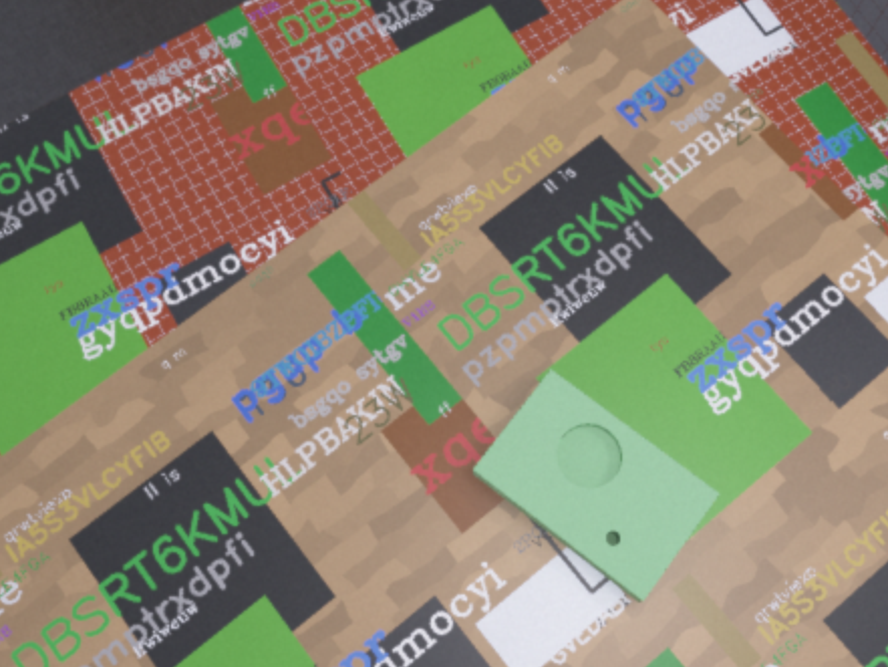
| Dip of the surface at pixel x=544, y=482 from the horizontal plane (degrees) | 0 |
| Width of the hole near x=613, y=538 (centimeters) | 0.8 |
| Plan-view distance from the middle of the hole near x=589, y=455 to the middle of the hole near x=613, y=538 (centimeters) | 4.5 |
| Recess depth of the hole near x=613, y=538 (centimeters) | 1.5 |
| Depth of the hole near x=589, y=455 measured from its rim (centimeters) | 0.7 |
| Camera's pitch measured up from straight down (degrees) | 17 |
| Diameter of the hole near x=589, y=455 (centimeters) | 3.5 |
